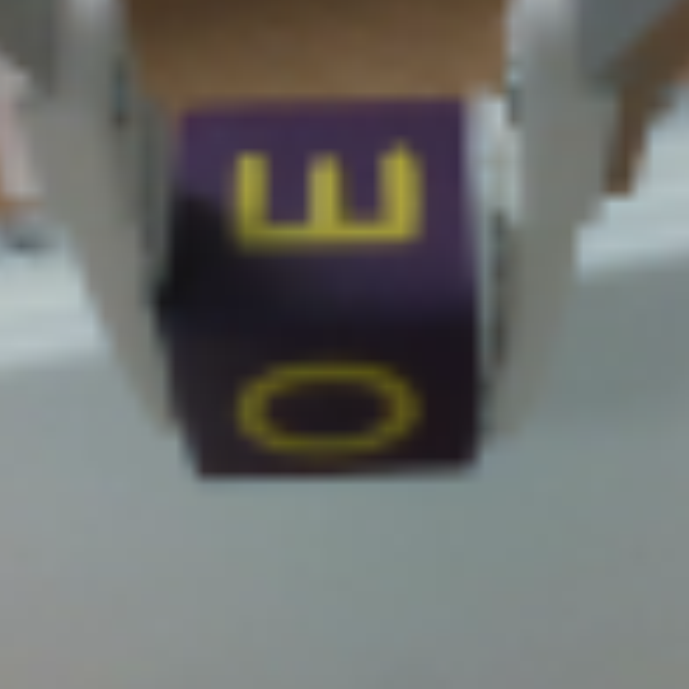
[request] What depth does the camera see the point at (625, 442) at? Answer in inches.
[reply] 11.4 inches
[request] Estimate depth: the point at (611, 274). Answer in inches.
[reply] 10.7 inches
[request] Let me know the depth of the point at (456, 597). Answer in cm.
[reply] 32.0 centimetres
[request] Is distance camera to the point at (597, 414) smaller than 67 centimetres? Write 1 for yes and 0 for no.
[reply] 1
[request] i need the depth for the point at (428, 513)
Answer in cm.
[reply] 31.1 centimetres
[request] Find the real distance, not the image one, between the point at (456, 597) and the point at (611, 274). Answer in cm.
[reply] 8.7 centimetres
